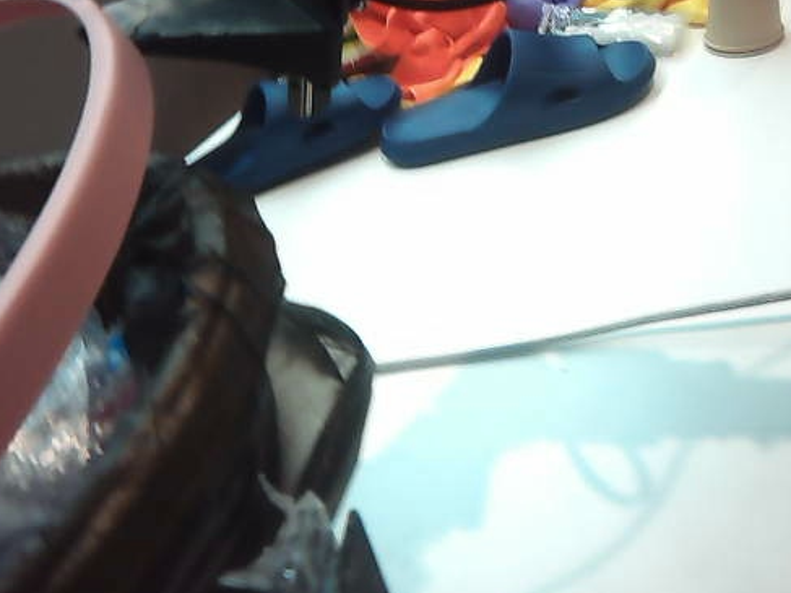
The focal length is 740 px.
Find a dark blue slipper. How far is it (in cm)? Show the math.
Position in the image: (540, 85)
Edge pixels: (392, 115), (649, 53)
Size in the image = √((649 − 392)² + (115 − 53)²) = 264 px
Physical size ≈ 26.5 cm
Distance from the camera = focal length × physical size / size in the image = 740 × 26.5 / 264 = 74.3 cm
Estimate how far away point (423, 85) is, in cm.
82.1
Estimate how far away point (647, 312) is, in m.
0.498
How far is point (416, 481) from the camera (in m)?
0.443
